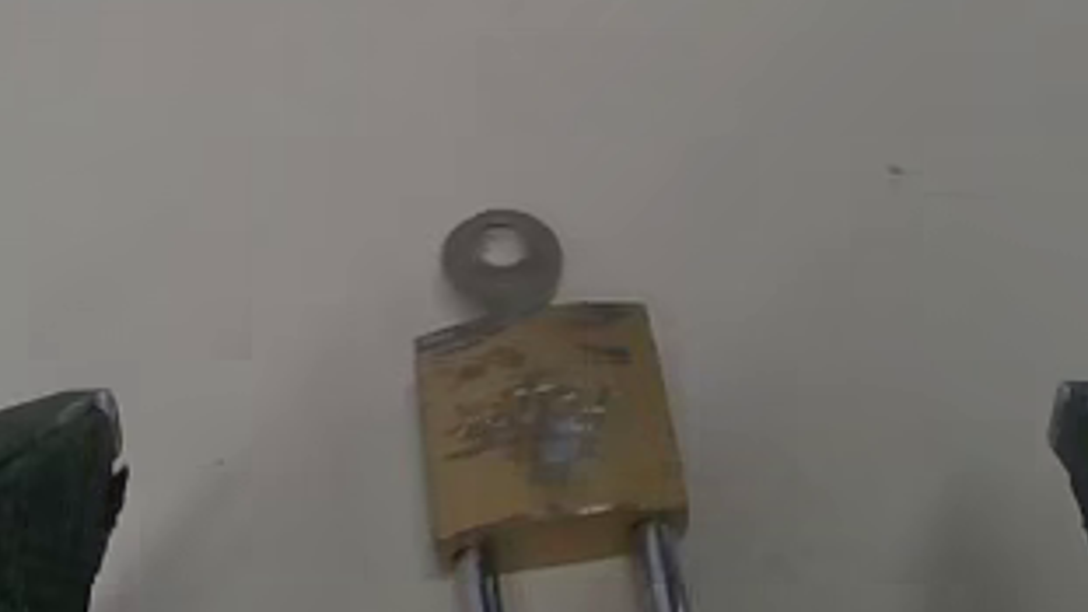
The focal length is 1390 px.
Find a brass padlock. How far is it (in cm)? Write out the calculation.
Pixel: (550, 442)
Edge pixels: (427, 489), (681, 464)
Size in the image = sqrt((681 - 427)^2 + (489 - 464)^2) = 255 px
Real size ≈ 2.3 cm
Depth = focal length * real size / size in the image = 1390 * 2.3 / 255 = 12.5 cm
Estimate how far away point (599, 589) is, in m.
0.127
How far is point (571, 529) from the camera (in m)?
0.124
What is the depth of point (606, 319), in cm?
13.3
